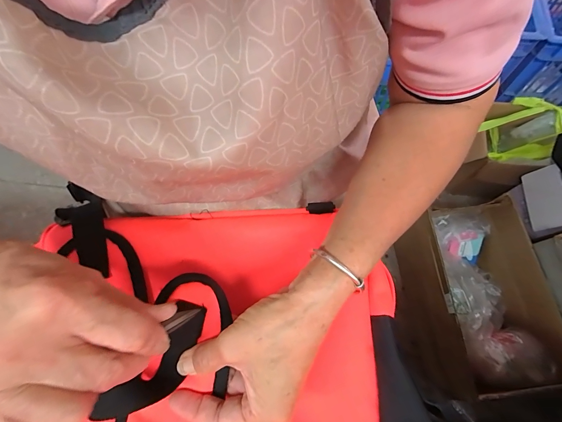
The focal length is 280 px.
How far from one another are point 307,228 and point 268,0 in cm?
19.7

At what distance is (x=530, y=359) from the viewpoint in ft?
2.074

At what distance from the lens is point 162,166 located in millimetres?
156

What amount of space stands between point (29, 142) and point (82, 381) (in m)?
0.162

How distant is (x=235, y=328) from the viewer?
0.631 ft

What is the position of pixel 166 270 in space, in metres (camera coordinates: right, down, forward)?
(-0.108, 0.057, 0.276)

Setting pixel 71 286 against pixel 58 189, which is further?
pixel 58 189

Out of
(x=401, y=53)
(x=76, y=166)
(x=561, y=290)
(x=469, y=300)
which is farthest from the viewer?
(x=469, y=300)

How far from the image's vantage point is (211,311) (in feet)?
0.748

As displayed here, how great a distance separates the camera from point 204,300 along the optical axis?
0.230 m

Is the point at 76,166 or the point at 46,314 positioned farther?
the point at 76,166

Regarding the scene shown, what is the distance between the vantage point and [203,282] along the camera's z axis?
9.12 inches

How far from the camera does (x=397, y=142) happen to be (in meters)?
0.223

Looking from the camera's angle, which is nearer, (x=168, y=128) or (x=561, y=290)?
(x=168, y=128)

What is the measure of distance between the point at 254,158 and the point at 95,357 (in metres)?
0.134

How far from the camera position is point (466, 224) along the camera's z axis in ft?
2.708

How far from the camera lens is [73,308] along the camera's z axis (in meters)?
0.141

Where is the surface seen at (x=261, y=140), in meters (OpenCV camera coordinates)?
(-0.010, -0.038, 0.153)

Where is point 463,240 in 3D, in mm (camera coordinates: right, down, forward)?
(560, 89, 835)

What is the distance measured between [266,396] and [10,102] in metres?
0.242

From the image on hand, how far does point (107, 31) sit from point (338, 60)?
0.122m

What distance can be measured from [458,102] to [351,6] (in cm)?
13.3

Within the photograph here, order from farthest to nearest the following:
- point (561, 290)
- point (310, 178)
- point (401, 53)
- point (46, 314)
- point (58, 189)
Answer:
1. point (58, 189)
2. point (561, 290)
3. point (310, 178)
4. point (401, 53)
5. point (46, 314)
